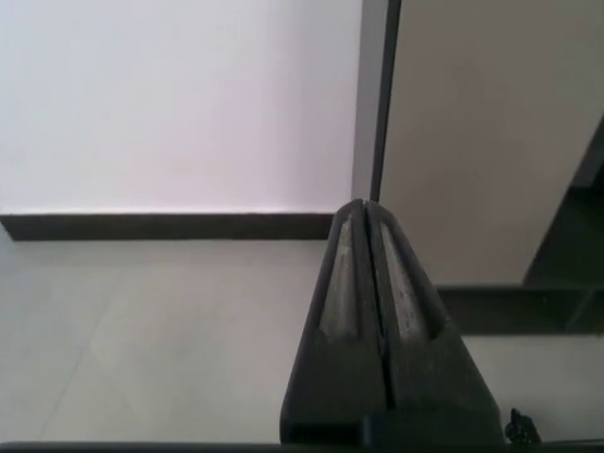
Estimate the distance from the camera to the point at <428, 257>. Give it in centimetres. Leave out the unit.
43.7
What distance separates the point at <519, 150> from the camera? Give it in centimetres. Leave out the unit.
34.3
Distance of the floor at pixel <118, 352> from camera < 30 cm? (yes/no)
No
What is the distance between the camera and the point at <101, 332>? Give it in centimetres. Leave out the unit.
55.9
How far apart, point to point, are the floor at pixel <118, 352> and the point at <428, 257>? Give it in centimetres. Leave out the unit.
40.2
how far away is the point at <490, 243> from the point at <519, 150>
Give it in centimetres. Leave out the unit.
11.2
distance camera the point at <53, 324>
Give it in centimetres. Leave out the unit.
57.1
Please tell me the depth of the point at <215, 188> as seen from the camera. Give it in centimetres. Leave out the unit.
63.7
